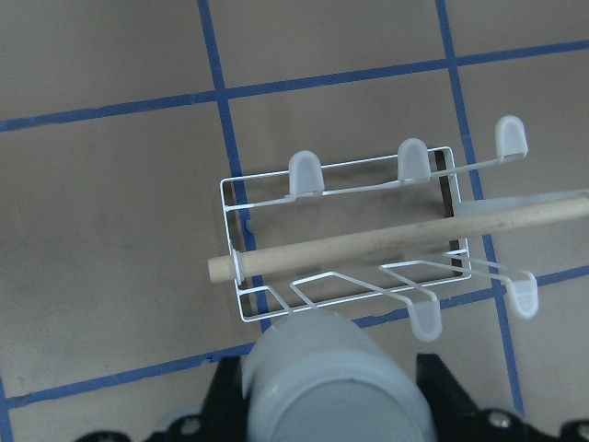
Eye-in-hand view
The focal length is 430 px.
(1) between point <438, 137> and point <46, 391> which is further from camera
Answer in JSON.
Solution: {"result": "point <438, 137>"}
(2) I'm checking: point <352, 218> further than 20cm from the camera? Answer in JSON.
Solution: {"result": true}
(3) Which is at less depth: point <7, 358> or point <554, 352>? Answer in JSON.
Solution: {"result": "point <7, 358>"}
